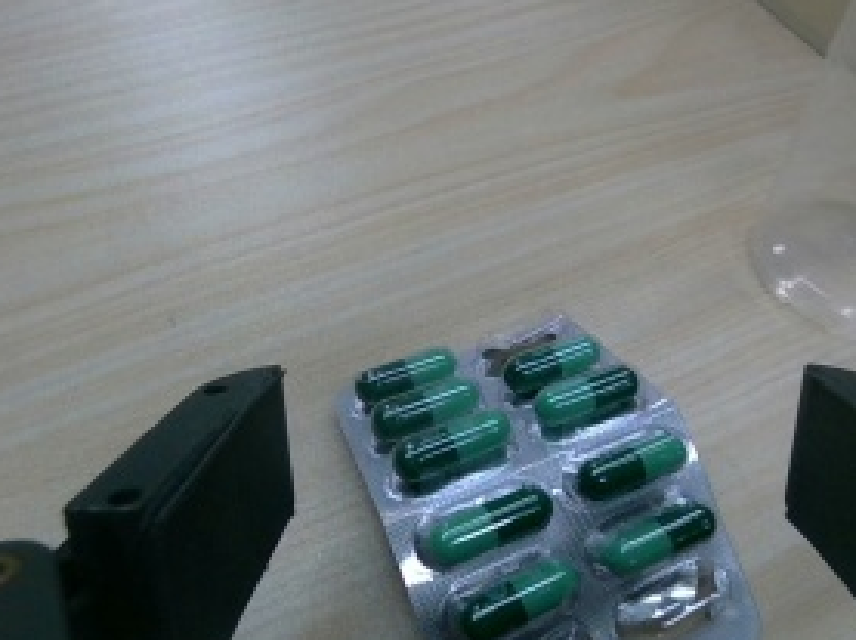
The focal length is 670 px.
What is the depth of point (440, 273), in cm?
16.3
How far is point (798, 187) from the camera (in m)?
0.155
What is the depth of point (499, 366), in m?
0.140
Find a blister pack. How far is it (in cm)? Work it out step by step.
Position in the image: (529, 462)
Endpoints: (402, 580), (701, 462)
Span in pixels = sqrt((701 - 402)^2 + (580 - 462)^2) = 321 px
Real span: about 5.9 cm
Depth = focal length * real span / span in pixels = 670 * 5.9 / 321 = 12.3 cm
